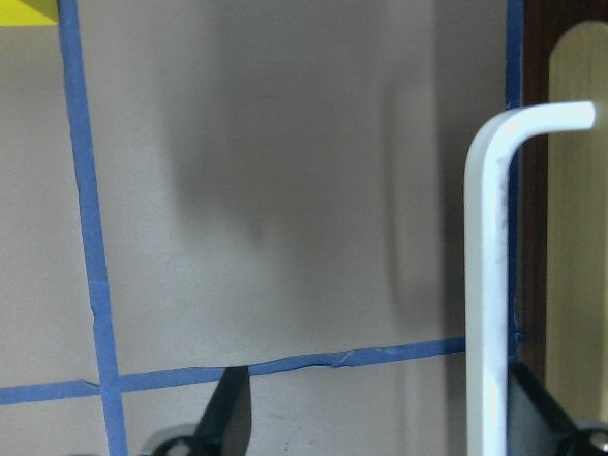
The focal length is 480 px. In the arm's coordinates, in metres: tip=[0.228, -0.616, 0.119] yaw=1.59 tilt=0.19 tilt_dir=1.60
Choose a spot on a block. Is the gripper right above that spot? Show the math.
Block: at (28, 1)
Where the gripper would land: (316, 285)
Offset right in the picture ~ -0.125 m
Offset up in the picture ~ 0.144 m
Picture right, in the arm's axes = (cos(yaw), sin(yaw)) = (cos(1.59), sin(1.59)) = (-0.019, 1.000)
Picture up, in the arm's axes = (-sin(yaw), cos(yaw)) = (-1.000, -0.019)
Move = offset right * picture right + offset up * picture up = -0.125 * (-0.019, 1.000) + 0.144 * (-1.000, -0.019) = (-0.142, -0.128) m
Goal = tip + move = (0.228, -0.616) + (-0.142, -0.128) = (0.086, -0.744) m
Length of the move = sqrt((-0.142)**2 + (-0.128)**2) = 0.191 m
Lined up (within 0.02 m)? 0.191 >= 0.02, so no
